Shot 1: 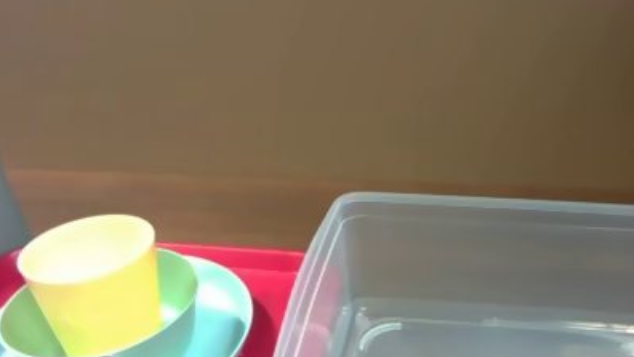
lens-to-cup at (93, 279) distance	29cm
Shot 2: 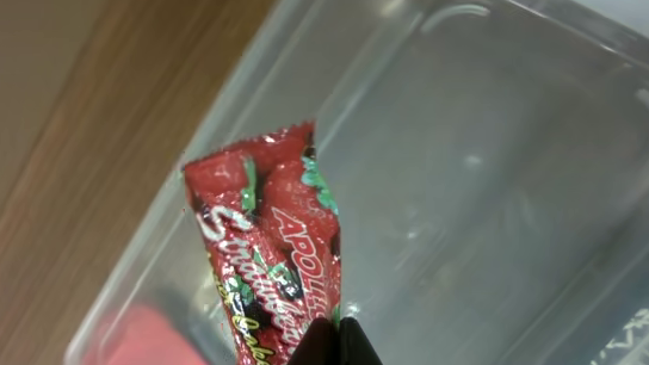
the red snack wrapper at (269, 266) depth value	10cm
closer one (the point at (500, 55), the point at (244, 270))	The point at (244, 270)
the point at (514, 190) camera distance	22cm
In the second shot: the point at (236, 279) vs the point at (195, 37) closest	The point at (236, 279)
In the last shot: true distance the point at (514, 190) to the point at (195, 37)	27cm
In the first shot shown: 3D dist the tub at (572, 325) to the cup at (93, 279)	32cm
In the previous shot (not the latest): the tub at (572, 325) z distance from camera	36cm
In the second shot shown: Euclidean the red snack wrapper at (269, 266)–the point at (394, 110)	17cm
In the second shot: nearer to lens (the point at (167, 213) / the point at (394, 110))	The point at (394, 110)
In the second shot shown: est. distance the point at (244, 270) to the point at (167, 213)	24cm
